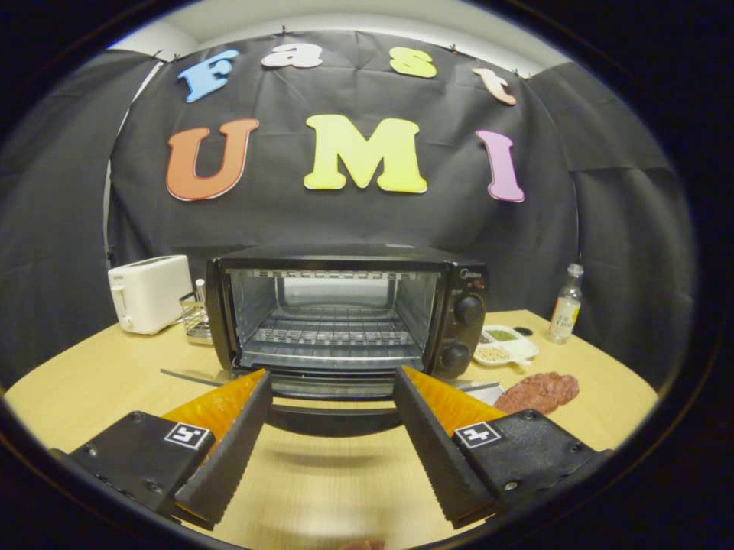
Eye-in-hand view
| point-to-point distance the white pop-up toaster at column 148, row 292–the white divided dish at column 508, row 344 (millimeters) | 708 |
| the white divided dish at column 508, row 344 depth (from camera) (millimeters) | 391 |
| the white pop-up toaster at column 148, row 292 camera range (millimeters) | 339 |
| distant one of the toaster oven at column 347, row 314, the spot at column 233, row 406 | toaster oven at column 347, row 314 |
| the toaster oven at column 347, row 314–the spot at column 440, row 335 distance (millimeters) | 221 |
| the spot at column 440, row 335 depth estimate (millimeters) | 282 |
